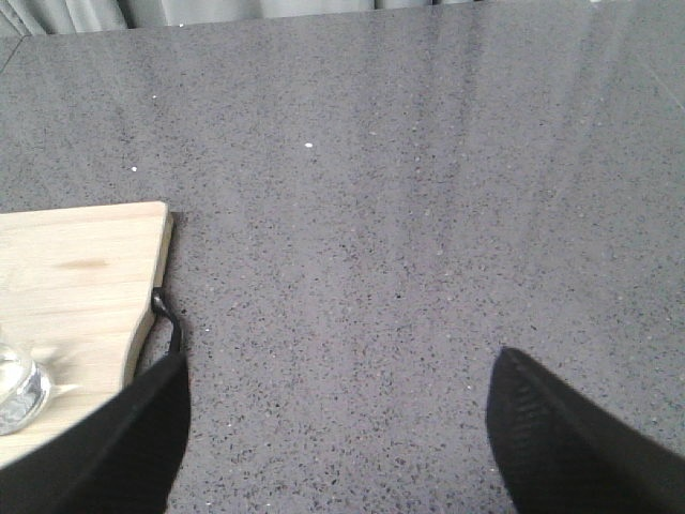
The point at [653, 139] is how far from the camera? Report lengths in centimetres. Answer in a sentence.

It's roughly 45.6 centimeters from the lens.

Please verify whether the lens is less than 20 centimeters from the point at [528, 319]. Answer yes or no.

No.

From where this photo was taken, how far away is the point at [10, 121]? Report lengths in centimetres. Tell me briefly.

Roughly 51.1 centimeters.

